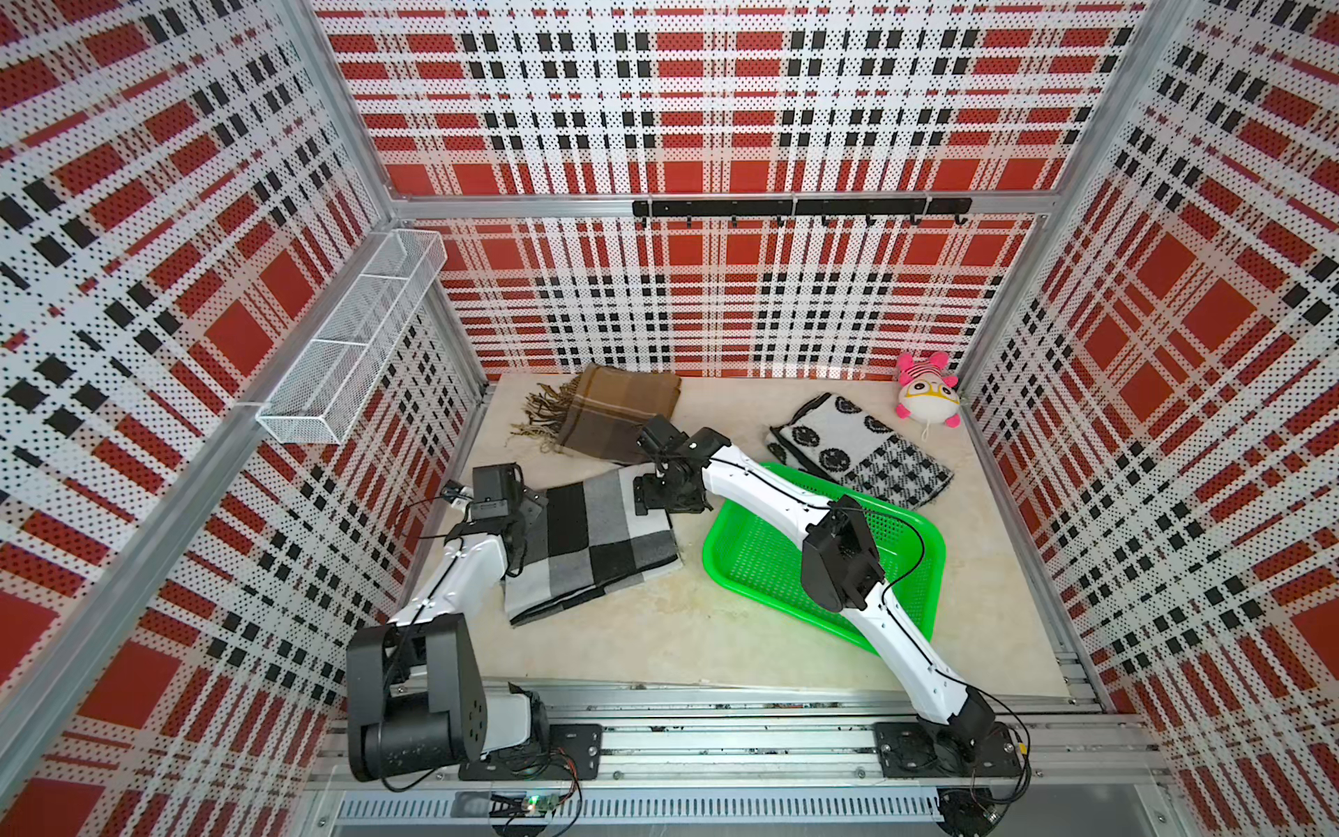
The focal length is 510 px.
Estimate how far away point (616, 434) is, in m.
1.107
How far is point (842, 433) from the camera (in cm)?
108.6
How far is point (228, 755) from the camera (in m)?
0.609
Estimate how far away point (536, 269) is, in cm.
104.2
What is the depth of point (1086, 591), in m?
0.890
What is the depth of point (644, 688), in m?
0.834
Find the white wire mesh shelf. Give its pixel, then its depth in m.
(331, 383), 0.721 m
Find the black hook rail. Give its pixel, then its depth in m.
(734, 210), 0.899 m
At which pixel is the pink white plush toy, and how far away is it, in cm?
(929, 394), 111.0 cm
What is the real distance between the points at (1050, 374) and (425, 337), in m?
1.250
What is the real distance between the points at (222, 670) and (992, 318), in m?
1.402
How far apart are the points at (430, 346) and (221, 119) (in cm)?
51.4
